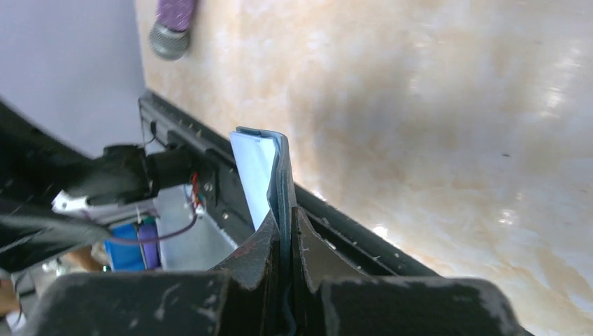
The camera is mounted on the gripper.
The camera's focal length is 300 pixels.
Which is the more distant of point [83, 23] and point [261, 246]? Tell me briefly.
Answer: Point [83, 23] is the more distant one.
Let me know the depth of point [101, 168]. Tell me briefly.
Answer: 0.241 m or so.
Tell me the distance from the camera to point [435, 183]. Tell me briefly.
Answer: Roughly 0.195 m from the viewpoint.
How far away does point [551, 19] sit from the point where this was shot? Tell me briefly.
Answer: It's roughly 0.135 m from the lens.
What is the depth value of point [425, 250]? Tell me briefly.
Answer: Approximately 0.212 m.
Please tell me the depth of point [363, 32] as seen from the camera. Tell me briefly.
Answer: About 0.210 m from the camera.
How far is it from point [363, 32] over to point [435, 183]? Tell me briefly.
Answer: They're about 0.114 m apart.
